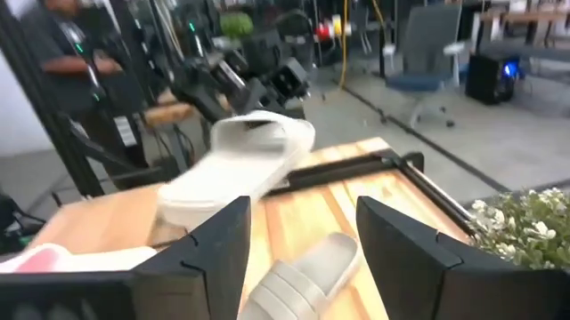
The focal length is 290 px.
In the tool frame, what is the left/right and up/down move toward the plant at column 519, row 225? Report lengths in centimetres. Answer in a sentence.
It's 21.2 cm to the right and 9.9 cm down.
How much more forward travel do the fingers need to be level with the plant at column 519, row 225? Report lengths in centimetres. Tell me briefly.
Approximately 13.5 cm.
